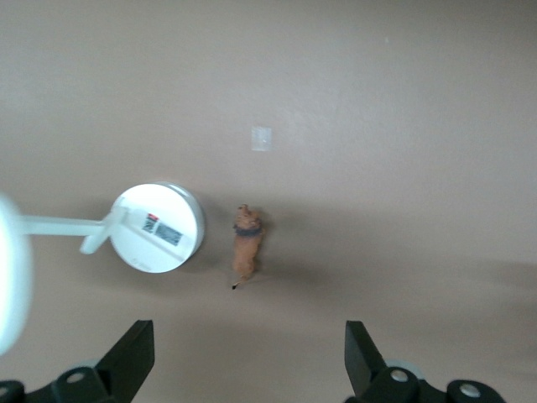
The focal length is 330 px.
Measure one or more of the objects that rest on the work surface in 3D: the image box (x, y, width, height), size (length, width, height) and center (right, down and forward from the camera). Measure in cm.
brown dog figurine: [232, 204, 32, 86], [10.5, 3.2, 7.6], [-2.3, 5.4, 40.5] cm

